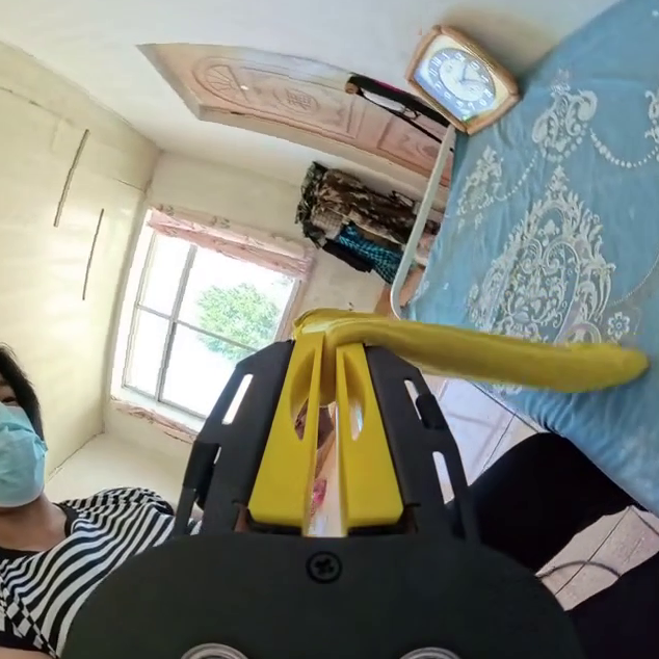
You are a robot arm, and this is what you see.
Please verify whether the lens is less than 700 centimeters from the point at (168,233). yes
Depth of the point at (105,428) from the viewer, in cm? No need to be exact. The point at (105,428) sits 400 centimeters from the camera.
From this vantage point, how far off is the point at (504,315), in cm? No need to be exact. Looking through the camera, the point at (504,315) is about 62 centimeters away.
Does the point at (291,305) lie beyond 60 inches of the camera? yes
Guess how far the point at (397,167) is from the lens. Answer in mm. The depth of the point at (397,167) is 2297 millimeters.
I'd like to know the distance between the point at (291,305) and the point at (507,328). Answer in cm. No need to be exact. The distance separating the point at (291,305) and the point at (507,328) is roughly 332 centimeters.
